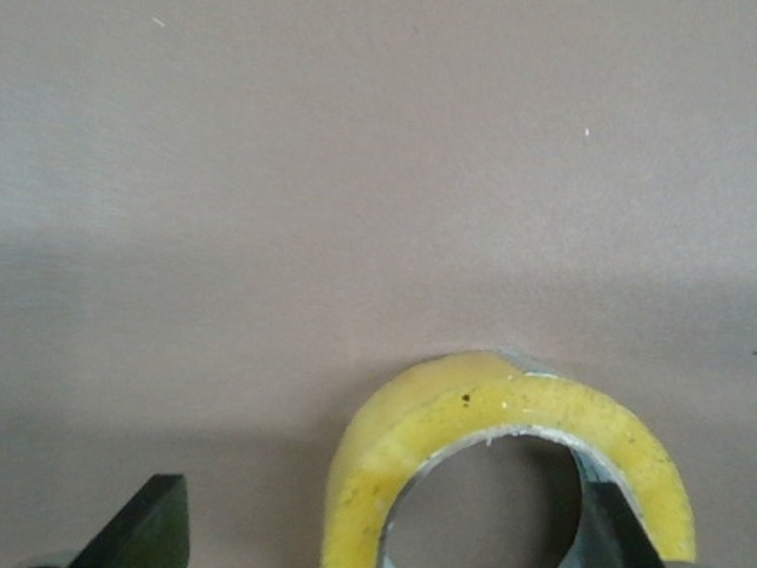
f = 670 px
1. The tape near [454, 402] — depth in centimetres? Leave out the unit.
18.2
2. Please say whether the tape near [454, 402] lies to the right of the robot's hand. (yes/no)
yes
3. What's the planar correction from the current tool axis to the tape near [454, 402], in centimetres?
1.7 to the right, 2.3 up
